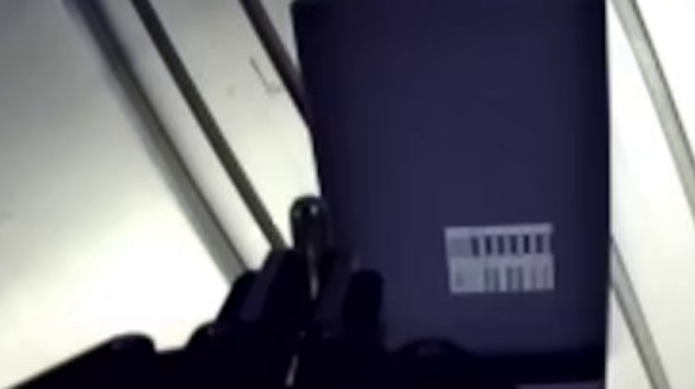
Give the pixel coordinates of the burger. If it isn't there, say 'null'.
null
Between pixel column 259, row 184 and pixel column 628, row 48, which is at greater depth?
pixel column 259, row 184
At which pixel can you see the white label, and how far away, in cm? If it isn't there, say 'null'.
column 498, row 257, 34.4cm
